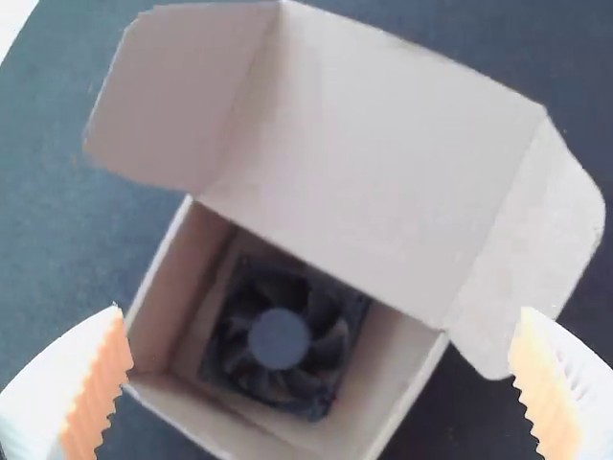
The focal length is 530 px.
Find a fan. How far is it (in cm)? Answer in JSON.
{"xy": [282, 340], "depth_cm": 34.4}
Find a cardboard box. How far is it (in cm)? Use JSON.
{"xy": [329, 144], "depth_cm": 27.4}
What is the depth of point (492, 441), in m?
0.337
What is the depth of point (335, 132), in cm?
27.3
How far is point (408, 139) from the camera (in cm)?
26.0
